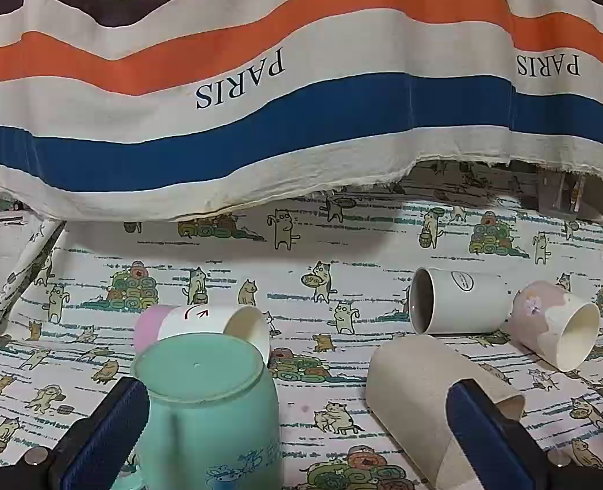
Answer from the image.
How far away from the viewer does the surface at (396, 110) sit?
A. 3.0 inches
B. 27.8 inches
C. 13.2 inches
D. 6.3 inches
C
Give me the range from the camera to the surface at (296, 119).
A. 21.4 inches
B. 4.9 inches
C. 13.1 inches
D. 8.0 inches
C
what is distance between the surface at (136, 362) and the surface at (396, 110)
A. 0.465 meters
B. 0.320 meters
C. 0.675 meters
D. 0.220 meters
B
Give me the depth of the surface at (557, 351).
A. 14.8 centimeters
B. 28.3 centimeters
B
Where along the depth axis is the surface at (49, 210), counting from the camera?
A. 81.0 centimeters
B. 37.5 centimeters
B
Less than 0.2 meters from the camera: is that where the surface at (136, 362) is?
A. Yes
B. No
A
